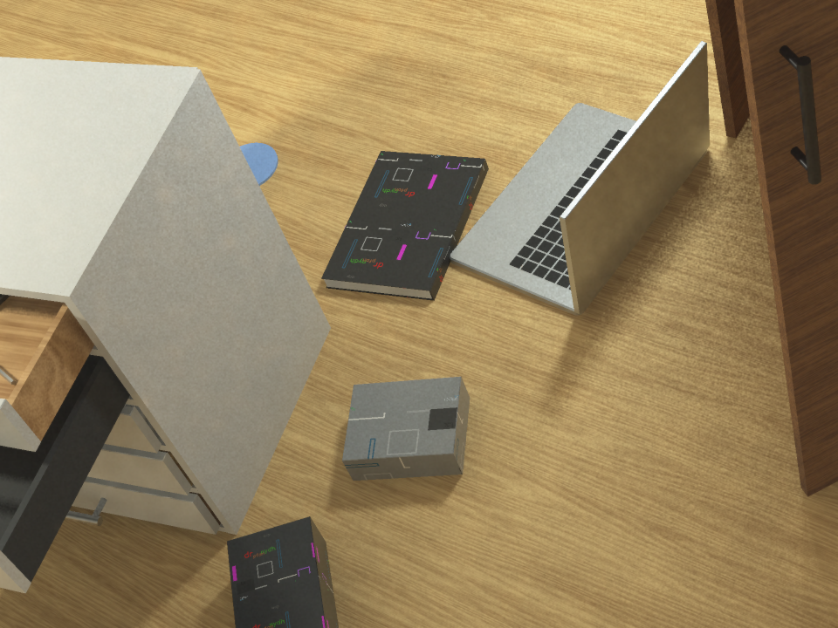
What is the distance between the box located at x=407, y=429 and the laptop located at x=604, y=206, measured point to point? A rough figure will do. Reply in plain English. The Euclidean distance from the box located at x=407, y=429 to the laptop located at x=604, y=206 measures 0.4 metres.
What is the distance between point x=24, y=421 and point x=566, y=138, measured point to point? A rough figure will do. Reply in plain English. The Euclidean distance from point x=24, y=421 to point x=566, y=138 measures 0.9 metres.
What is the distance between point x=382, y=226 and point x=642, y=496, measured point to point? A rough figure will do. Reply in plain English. The Euclidean distance from point x=382, y=226 to point x=642, y=496 measures 0.6 metres.
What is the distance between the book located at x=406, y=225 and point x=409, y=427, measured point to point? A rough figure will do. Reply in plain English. The Euclidean distance from the book located at x=406, y=225 to point x=409, y=427 measures 0.4 metres.
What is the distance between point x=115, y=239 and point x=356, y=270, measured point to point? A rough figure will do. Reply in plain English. The Euclidean distance from point x=115, y=239 to point x=356, y=270 measures 0.5 metres.
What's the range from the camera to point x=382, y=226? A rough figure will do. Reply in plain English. The z-distance from the camera to point x=382, y=226 is 2.1 metres.
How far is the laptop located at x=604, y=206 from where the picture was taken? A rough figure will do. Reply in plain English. Judging by eye, the laptop located at x=604, y=206 is 1.8 metres from the camera.
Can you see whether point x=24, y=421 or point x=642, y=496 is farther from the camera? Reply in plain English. In this photo, of point x=24, y=421 and point x=642, y=496, the more distant one is point x=642, y=496.
